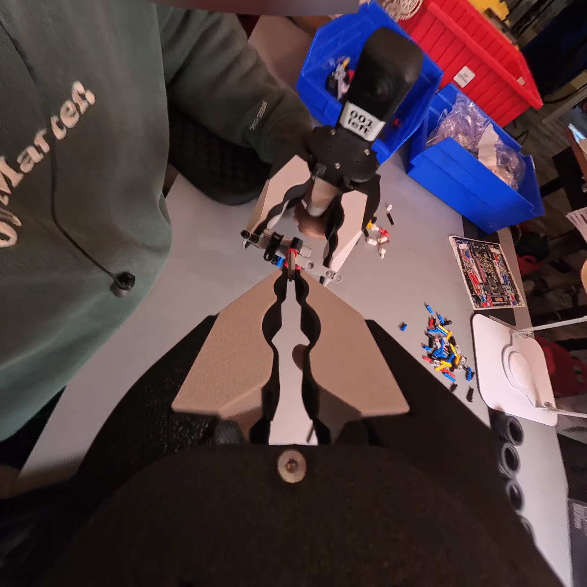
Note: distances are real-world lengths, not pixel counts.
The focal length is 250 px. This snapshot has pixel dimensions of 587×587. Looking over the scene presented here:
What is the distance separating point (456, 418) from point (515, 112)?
98.9cm

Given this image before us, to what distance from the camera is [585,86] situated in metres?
3.711

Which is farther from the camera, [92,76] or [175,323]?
[175,323]

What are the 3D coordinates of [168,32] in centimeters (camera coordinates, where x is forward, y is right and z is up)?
(25.2, -12.8, 26.7)

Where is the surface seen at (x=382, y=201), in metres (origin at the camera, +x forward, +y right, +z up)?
(0.470, 0.171, 0.175)

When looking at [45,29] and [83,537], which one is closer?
[83,537]

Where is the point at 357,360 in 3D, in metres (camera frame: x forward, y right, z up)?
(0.077, 0.020, -0.021)

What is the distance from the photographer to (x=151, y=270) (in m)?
0.240

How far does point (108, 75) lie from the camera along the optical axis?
0.520 ft

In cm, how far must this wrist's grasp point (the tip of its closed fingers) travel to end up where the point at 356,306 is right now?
23.3

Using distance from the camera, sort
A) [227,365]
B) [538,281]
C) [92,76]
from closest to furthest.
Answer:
[227,365]
[92,76]
[538,281]

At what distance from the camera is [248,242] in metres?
0.205

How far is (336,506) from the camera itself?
0.145ft

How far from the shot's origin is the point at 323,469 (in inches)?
1.93

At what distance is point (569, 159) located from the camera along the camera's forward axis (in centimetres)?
161.9

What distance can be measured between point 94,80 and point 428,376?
9.29 inches

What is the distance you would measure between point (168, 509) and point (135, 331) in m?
0.237

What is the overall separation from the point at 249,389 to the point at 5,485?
0.846ft

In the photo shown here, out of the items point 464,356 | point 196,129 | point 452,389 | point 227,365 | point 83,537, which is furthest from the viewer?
point 464,356

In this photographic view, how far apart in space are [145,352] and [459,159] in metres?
0.599

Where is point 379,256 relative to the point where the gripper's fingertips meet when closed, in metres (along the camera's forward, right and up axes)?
(0.266, 0.146, 0.049)

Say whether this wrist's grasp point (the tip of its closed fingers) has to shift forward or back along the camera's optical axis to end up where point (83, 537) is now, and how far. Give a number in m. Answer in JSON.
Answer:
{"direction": "back", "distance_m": 0.111}

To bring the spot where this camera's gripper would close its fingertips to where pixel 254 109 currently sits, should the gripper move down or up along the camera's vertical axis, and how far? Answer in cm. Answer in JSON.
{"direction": "up", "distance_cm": 20.9}

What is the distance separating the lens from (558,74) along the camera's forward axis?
2326mm

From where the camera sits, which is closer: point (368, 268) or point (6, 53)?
point (6, 53)

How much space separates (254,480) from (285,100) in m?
0.374

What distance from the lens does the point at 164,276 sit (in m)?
0.267
